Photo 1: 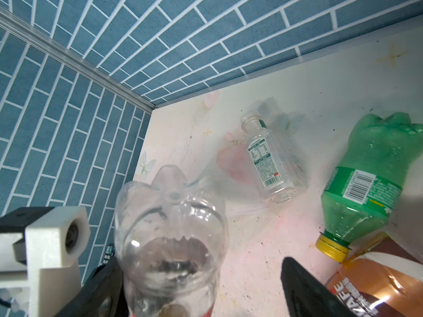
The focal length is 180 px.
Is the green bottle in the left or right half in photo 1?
Right.
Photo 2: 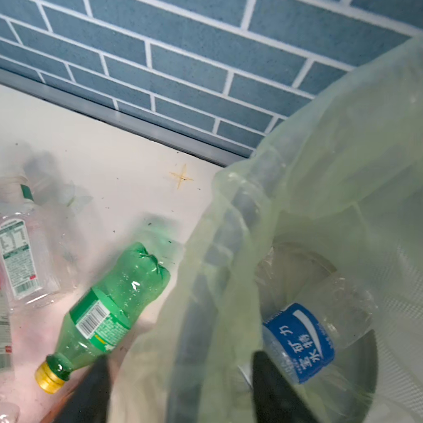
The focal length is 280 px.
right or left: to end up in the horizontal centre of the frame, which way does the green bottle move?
Right.
